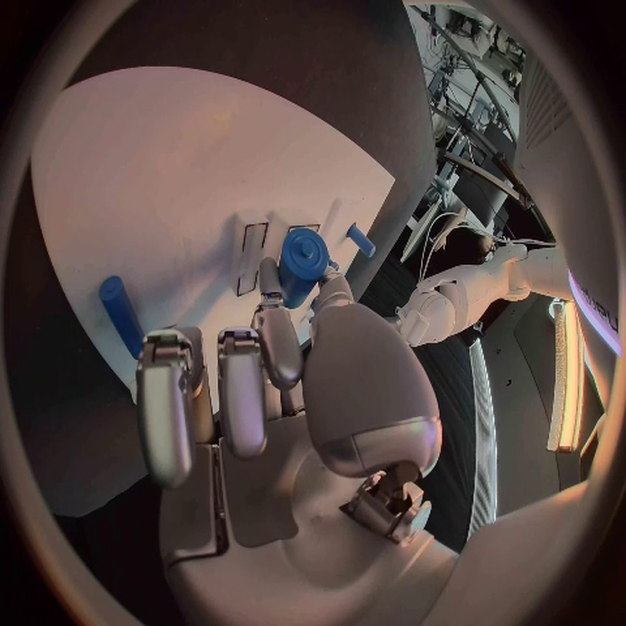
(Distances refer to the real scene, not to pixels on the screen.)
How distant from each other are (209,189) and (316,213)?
108mm

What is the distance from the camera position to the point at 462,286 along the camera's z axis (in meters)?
0.273

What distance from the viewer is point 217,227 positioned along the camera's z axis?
0.323 feet

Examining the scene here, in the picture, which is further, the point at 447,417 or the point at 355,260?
the point at 447,417

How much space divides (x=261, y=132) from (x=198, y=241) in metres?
0.065

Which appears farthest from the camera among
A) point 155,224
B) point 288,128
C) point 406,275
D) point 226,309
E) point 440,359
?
point 406,275

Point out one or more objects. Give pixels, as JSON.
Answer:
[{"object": "loose blue peg", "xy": [115, 312]}]

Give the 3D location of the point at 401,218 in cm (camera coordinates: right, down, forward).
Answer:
(27.8, -22.6, 45.4)

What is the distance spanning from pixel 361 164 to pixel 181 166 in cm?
17.6

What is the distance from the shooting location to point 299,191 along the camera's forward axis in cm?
13.0

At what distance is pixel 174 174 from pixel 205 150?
0.71 inches

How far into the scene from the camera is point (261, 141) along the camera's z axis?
3.26 inches

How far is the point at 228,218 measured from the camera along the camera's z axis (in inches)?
3.98

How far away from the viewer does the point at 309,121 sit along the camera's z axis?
9.3cm

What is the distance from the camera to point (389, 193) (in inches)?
10.85

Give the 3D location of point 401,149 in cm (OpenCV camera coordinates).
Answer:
(14.3, -20.2, 20.4)

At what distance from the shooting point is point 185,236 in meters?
0.085
